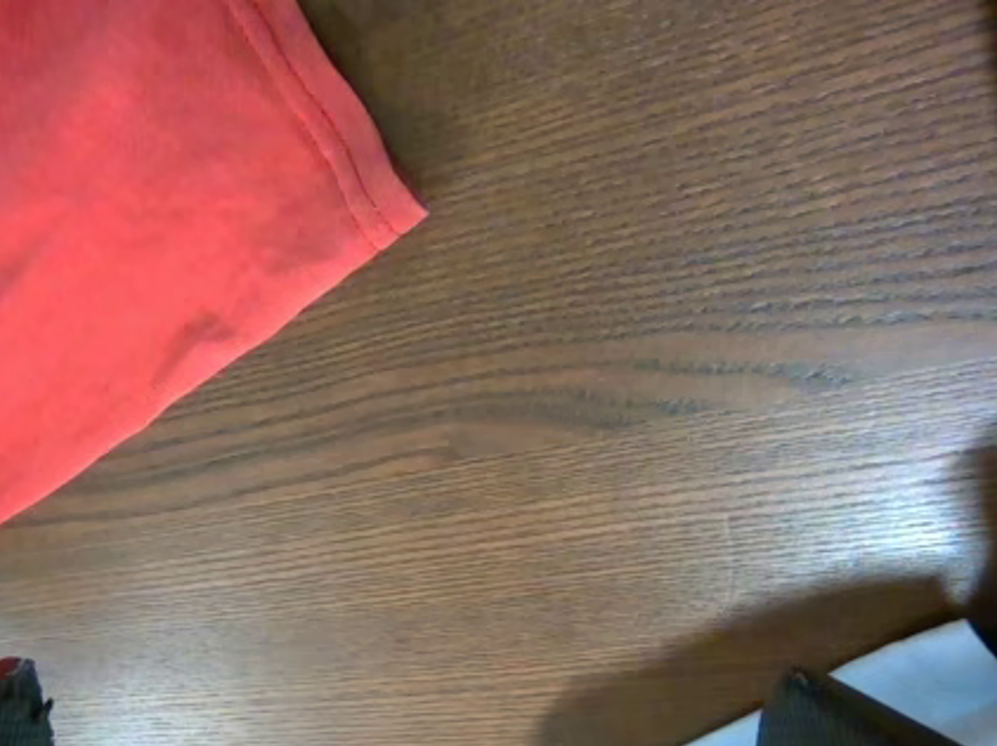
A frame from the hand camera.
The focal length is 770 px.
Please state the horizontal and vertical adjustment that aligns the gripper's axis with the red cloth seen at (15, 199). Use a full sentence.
The alignment correction needed for the red cloth seen at (15, 199) in the gripper's own frame is 4.5 in to the left and 1.5 in up.
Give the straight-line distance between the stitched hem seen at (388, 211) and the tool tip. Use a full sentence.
From the fingertips, the distance to the stitched hem seen at (388, 211) comes to 5.2 in.
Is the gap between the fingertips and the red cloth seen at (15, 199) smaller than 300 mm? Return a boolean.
true
